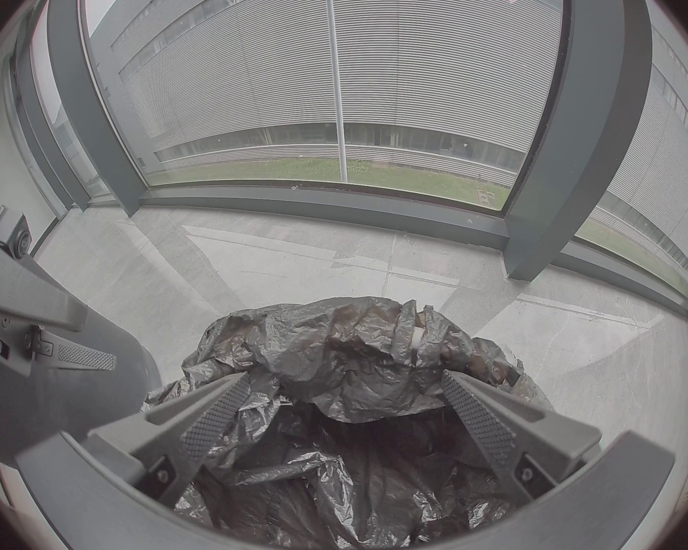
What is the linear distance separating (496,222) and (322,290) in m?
0.43

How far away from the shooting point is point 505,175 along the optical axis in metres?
0.36

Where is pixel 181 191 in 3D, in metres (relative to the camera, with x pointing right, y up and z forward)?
(-0.618, 0.316, 0.626)

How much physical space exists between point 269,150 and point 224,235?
26.2 cm

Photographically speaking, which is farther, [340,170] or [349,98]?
[340,170]

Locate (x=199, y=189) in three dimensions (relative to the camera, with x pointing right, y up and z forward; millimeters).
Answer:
(-513, 304, 609)

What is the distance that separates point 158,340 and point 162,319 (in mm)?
51

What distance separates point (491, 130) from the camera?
30.3 centimetres

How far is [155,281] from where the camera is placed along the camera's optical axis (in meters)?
0.44

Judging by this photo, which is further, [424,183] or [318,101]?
[424,183]

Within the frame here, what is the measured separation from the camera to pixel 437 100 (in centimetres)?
29.7

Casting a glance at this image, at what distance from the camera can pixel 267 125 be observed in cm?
42.7

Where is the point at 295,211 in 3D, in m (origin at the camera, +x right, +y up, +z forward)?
(-0.128, 0.166, 0.521)

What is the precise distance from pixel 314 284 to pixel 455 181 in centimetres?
39.3

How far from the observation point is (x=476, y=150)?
1.138ft

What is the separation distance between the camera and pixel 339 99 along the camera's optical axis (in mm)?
347

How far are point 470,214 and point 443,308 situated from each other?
244 millimetres

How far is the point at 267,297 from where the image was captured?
393 millimetres

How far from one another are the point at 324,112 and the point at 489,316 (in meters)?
0.54

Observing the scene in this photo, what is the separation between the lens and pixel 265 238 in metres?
0.49

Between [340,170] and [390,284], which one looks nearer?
[390,284]
